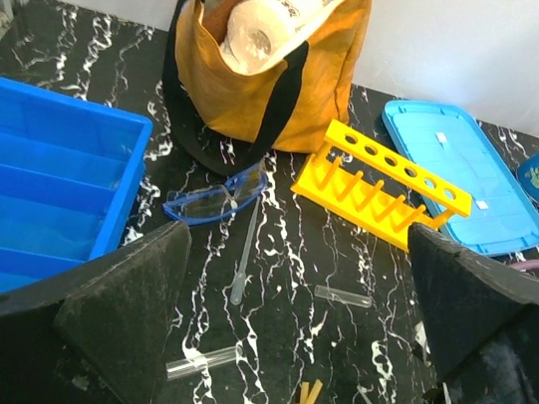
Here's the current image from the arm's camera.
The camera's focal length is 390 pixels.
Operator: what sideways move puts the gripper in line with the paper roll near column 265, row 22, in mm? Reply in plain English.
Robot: In the left-right direction, the paper roll near column 265, row 22 is displaced from the claw by 43 mm left.
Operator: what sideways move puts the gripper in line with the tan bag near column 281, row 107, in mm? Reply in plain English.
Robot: In the left-right direction, the tan bag near column 281, row 107 is displaced from the claw by 22 mm left.
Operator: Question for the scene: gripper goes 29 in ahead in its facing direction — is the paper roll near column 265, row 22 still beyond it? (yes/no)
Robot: no
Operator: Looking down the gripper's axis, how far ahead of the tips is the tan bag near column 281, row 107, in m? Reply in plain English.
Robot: The tan bag near column 281, row 107 lies ahead of the gripper tips, along the gripper axis, by 0.264 m.
